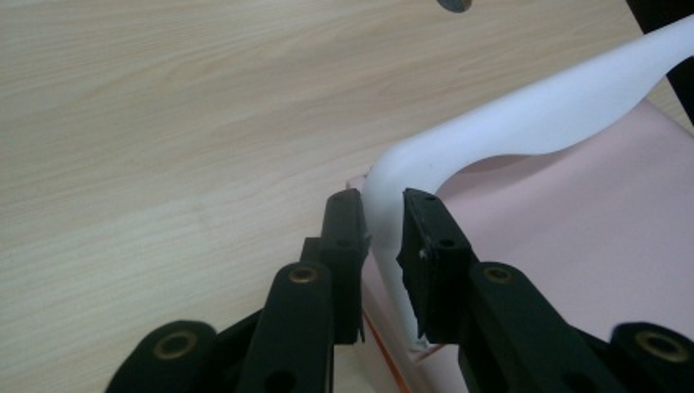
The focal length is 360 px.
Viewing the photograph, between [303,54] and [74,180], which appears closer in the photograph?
[74,180]

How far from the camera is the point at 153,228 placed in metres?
0.286

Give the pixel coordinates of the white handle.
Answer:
(532, 115)

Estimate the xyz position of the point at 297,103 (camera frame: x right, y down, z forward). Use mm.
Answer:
(-47, -88, 335)

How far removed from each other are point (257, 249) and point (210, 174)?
7.7 cm

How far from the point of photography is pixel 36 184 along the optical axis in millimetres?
274

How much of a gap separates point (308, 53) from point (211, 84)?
9.7 centimetres

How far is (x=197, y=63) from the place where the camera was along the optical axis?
32.2cm

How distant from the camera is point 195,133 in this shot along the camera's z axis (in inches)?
12.16

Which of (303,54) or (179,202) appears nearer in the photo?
(179,202)

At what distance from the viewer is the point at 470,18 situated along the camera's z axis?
0.401 metres

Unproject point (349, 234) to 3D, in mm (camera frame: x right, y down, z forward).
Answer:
(1, 9, 86)

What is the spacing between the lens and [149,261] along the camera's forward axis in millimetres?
281

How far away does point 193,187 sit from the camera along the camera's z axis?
29.9cm

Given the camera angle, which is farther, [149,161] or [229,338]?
[149,161]

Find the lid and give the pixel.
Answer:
[572,246]

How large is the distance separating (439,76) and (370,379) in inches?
11.91

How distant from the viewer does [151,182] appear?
29.3 cm

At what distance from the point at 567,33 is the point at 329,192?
0.363 m
